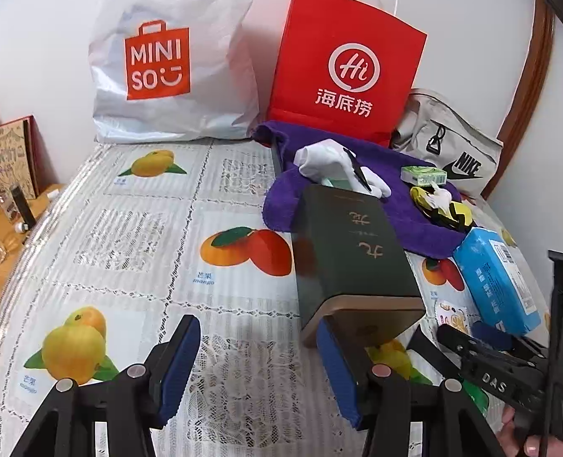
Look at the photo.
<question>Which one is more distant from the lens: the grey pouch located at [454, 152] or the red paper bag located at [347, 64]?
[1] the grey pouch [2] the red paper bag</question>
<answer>1</answer>
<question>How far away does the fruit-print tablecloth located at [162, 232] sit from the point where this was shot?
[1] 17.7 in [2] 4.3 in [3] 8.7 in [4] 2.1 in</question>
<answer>3</answer>
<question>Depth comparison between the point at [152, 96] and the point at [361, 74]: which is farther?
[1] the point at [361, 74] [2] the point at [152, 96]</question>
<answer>1</answer>
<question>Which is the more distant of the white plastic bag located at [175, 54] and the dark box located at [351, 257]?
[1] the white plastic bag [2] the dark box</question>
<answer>1</answer>
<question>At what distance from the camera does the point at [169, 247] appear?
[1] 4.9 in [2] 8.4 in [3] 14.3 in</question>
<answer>2</answer>
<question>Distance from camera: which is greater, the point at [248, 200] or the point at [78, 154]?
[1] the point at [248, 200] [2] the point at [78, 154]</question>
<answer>2</answer>
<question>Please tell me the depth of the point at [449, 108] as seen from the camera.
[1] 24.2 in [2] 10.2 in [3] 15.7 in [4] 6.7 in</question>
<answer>3</answer>
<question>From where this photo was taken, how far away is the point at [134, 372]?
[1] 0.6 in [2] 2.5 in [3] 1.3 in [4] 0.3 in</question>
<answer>2</answer>
